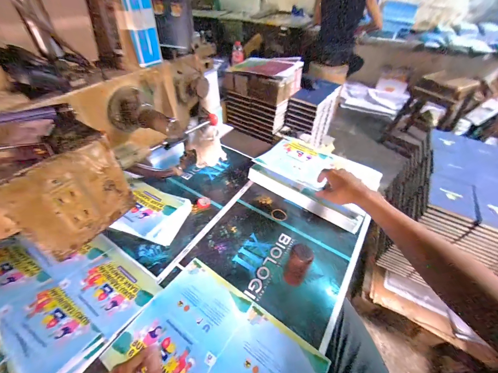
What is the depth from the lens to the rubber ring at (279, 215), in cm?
58.1
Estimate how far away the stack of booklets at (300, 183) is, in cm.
65.7
